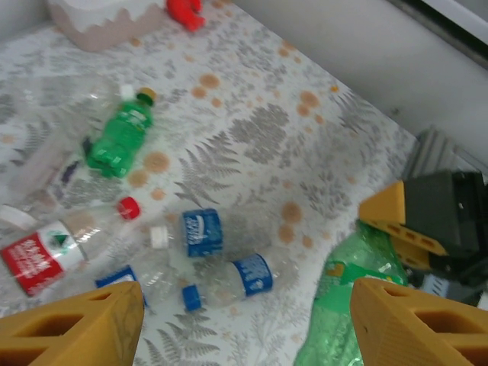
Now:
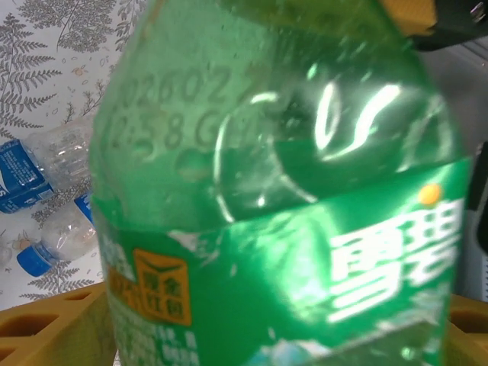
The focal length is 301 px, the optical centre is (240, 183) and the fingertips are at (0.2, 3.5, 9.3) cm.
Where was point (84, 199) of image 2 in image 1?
[241, 264]
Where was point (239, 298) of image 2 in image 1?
out of view
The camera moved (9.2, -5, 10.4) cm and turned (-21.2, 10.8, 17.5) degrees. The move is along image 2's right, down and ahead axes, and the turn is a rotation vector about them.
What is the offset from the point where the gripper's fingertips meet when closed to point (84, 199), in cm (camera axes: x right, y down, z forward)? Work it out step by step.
In image 1: (241, 264)
Lens distortion: small
Without the rotation = (241, 264) rotated by (21.2, -10.8, -17.5) degrees = (192, 157)
Disparity in x = 192 - 84 = 108 px
Pixels from centre = 192 - 240 = -48 px
Depth = (focal length * move right - pixels from centre * move ahead) / disparity = (301 * 9.2 - (-48) * 10.4) / 108 = (2769.2 - (-499.2)) / 108 = 3268.4 / 108 = 30.3 cm
Right of the camera ≈ -15.9 cm
Down from the camera ≈ 1.6 cm
From the fingertips = (right, down, depth) - fingertips = (-15.9, 1.6, 30.3) - (0.2, 3.5, 9.3) = (-16.1, -1.9, 21.0) cm
Would the fingertips close on that exact spot? no
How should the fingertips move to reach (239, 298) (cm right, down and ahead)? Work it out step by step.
In image 1: out of view, so can't triangulate
Depth by eye ≈ 5.0 cm
Right of the camera = (x - centre x) * depth / focal length = (239 - 240) * 5.0 / 301 = 0.0 cm
Down from the camera = (y - centre y) * depth / focal length = (298 - 183) * 5.0 / 301 = 1.9 cm
From the fingertips = (right, down, depth) - fingertips = (0.0, 1.9, 5.0) - (0.2, 3.5, 9.3) = (-0.2, -1.6, -4.3) cm
Would the fingertips close on that exact spot? no
